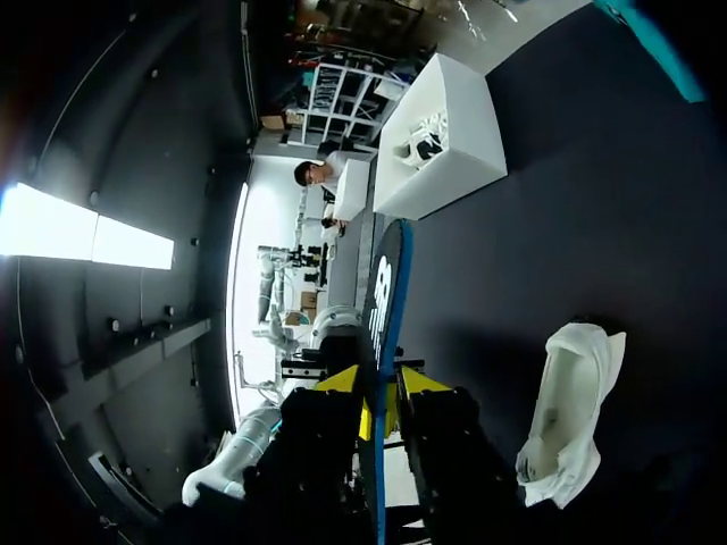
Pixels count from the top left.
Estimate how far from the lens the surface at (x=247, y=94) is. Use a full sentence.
From where the picture was taken, the surface at (x=247, y=94) is about 2.83 metres away.
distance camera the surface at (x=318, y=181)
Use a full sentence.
The depth of the surface at (x=318, y=181) is 1.79 metres.
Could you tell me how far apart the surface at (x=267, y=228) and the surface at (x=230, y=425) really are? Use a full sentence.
The vector from the surface at (x=267, y=228) to the surface at (x=230, y=425) has a length of 4.49 metres.
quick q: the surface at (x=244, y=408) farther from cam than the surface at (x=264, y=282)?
Yes.
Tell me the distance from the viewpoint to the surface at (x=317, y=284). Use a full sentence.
The distance between the camera and the surface at (x=317, y=284) comes out to 4.02 metres.
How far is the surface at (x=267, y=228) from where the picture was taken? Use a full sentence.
The surface at (x=267, y=228) lies at roughly 4.25 metres from the camera.
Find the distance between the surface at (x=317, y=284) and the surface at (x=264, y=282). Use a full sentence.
The 3D distance between the surface at (x=317, y=284) and the surface at (x=264, y=282) comes to 2.63 metres.
